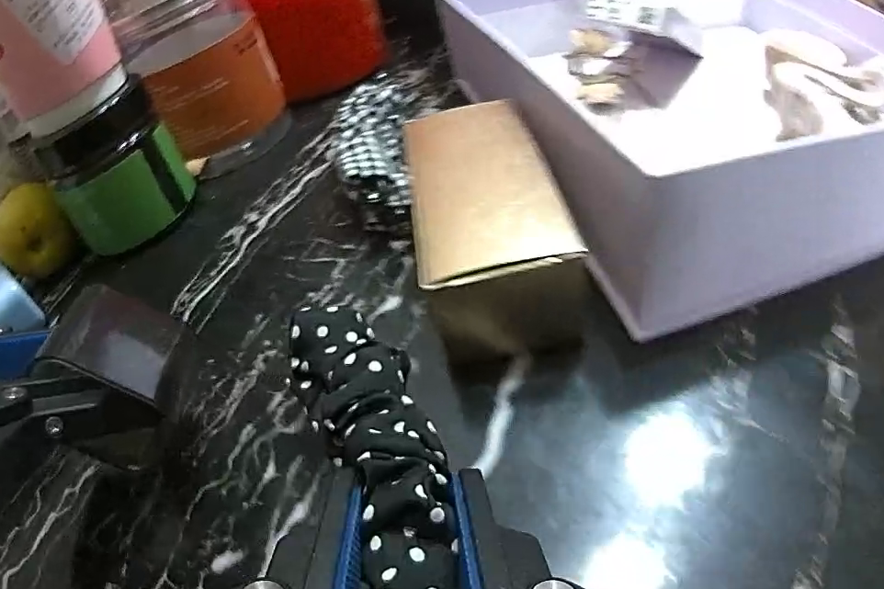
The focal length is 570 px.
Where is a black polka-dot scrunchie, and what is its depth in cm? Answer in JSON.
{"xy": [383, 425], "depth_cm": 12.5}
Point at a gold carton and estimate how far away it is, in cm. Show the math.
Position in the image: (493, 223)
Edge pixels: (412, 244), (571, 216)
Size in pixels = sqrt((571 - 412)**2 + (244 - 216)**2) = 161 px
Physical size ~ 4.6 cm
Depth = focal length * physical size / size in pixels = 570 * 4.6 / 161 = 16.3 cm
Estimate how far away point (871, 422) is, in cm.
12.5
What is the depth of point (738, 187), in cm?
13.0
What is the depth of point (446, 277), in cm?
14.9
